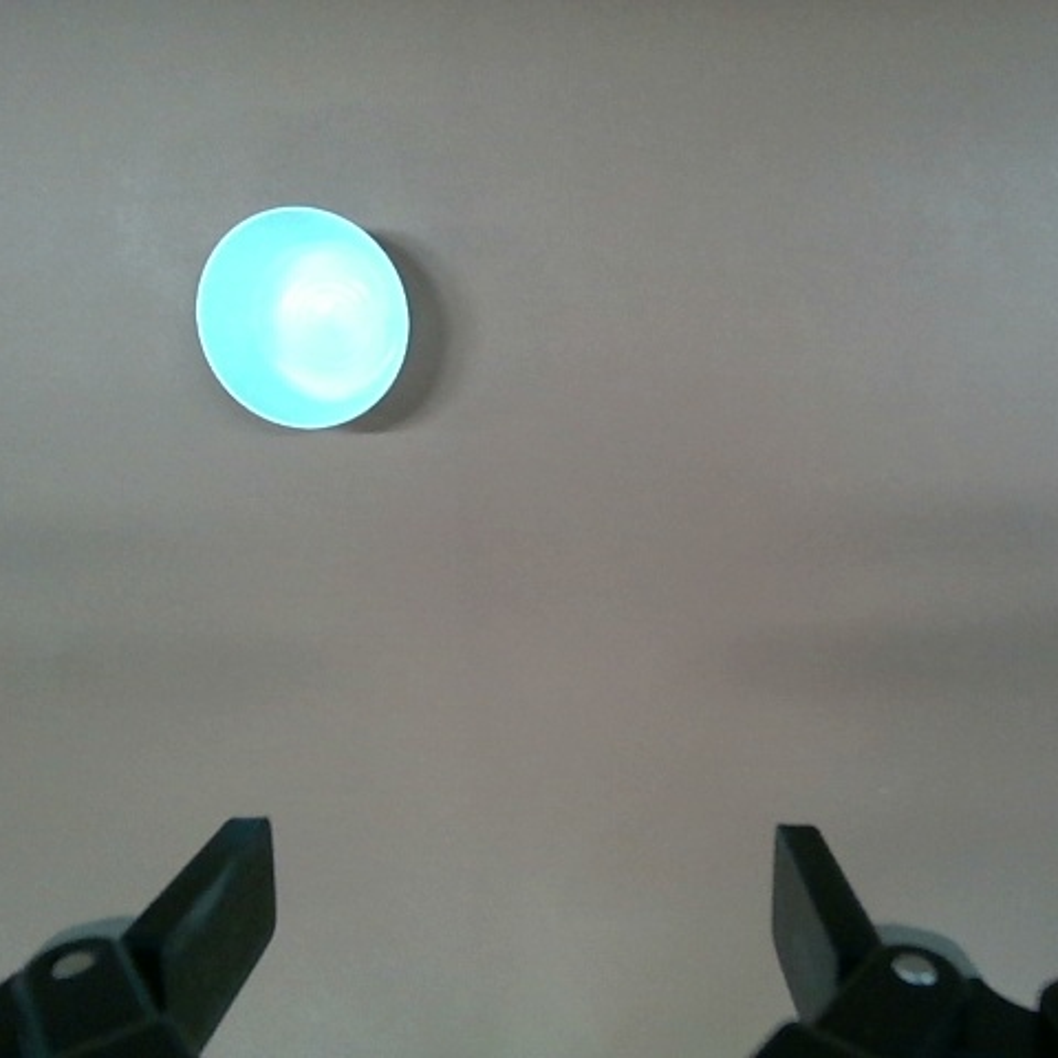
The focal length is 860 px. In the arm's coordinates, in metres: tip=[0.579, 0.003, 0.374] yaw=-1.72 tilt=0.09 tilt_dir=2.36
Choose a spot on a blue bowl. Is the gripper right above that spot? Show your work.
Blue bowl: pixel (300, 303)
Where the gripper would land: (595, 515)
Error right in the picture ~ -0.175 m
Error up in the picture ~ 0.131 m
Picture right, in the arm's axes = (cos(yaw), sin(yaw)) = (cos(-1.72), sin(-1.72)) = (-0.149, -0.989)
Picture up, in the arm's axes = (-sin(yaw), cos(yaw)) = (0.989, -0.149)
Move = error right * picture right + error up * picture up = -0.175 * (-0.149, -0.989) + 0.131 * (0.989, -0.149) = (0.156, 0.154) m
Goal = tip + move = (0.579, 0.003) + (0.156, 0.154) = (0.735, 0.157) m
Distance to move = sqrt(0.156**2 + 0.154**2) = 0.219 m
Lined up (within 0.02 m)? 0.219 >= 0.02, so no
